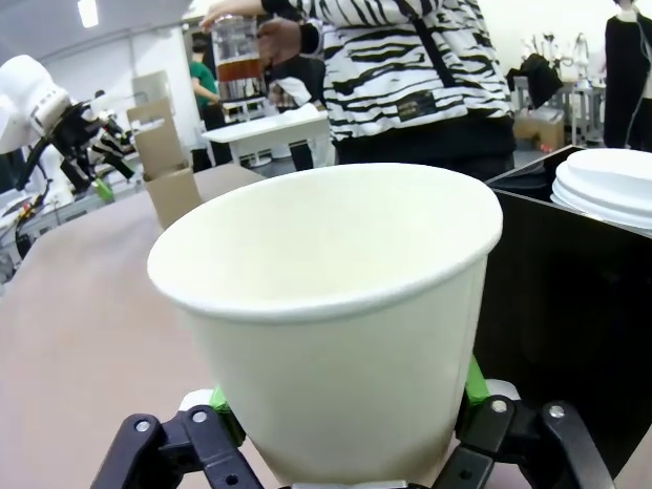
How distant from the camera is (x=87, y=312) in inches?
16.29

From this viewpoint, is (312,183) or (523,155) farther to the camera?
(523,155)

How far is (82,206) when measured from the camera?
74.85 inches

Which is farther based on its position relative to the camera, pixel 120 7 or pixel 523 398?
pixel 120 7

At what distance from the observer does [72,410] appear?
25.7 cm

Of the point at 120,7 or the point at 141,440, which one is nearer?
the point at 141,440

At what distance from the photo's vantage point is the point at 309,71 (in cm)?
301.6

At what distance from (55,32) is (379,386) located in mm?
5681

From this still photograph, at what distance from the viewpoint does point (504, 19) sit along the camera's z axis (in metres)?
4.509

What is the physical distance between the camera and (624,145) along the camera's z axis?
208.1cm

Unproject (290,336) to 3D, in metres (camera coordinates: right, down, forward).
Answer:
(-0.006, 0.016, 0.066)

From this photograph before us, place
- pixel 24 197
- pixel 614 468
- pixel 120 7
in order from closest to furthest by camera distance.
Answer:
pixel 614 468
pixel 24 197
pixel 120 7

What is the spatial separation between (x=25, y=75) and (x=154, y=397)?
599mm

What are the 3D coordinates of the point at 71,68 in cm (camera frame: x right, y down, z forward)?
(-415.3, -291.1, 481.5)

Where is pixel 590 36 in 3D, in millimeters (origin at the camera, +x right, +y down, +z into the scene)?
(3313, -2645, 3453)

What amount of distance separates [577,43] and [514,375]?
5150 millimetres

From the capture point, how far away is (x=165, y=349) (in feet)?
1.057

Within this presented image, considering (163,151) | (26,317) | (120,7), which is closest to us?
(26,317)

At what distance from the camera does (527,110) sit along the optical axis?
3994 millimetres

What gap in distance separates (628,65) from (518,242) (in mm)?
2699

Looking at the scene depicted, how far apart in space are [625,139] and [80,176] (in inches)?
118.14

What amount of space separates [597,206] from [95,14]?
17.223ft

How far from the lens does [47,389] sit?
28.5 cm
